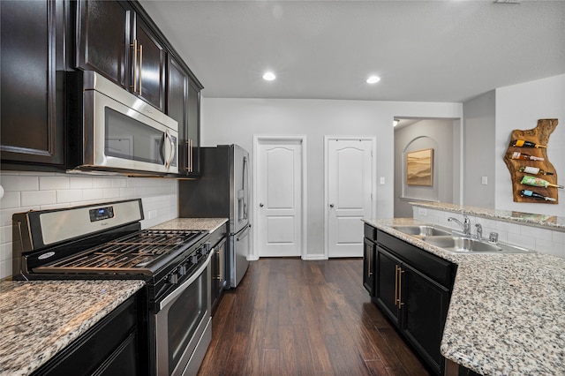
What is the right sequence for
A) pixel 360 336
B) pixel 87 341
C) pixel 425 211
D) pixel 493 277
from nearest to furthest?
1. pixel 87 341
2. pixel 493 277
3. pixel 360 336
4. pixel 425 211

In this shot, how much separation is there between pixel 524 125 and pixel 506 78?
0.73 m

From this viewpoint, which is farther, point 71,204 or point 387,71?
point 387,71

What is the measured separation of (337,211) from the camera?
13.4 ft

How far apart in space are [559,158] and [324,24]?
3515mm

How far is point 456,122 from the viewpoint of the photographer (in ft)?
13.8

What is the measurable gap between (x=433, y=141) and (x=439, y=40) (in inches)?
121

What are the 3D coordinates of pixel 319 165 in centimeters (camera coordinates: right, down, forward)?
(60, -37, 403)

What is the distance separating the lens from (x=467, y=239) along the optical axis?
6.48 feet

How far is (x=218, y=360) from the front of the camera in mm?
1793

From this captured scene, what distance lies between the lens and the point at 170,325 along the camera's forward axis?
50.8 inches

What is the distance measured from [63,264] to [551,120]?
5119mm

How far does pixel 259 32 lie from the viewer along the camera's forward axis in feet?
7.16

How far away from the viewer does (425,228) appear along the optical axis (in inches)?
94.4

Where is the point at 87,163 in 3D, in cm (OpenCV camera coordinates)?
(-90, -11, 115)

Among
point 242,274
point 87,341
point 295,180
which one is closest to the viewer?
point 87,341

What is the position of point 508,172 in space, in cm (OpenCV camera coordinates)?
(316, -22, 345)

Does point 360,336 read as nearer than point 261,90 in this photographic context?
Yes

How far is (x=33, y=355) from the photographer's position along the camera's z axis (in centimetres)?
62

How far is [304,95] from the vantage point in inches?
150

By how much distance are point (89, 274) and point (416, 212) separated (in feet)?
9.60

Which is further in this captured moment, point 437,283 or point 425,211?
point 425,211

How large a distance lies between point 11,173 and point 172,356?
3.91 feet
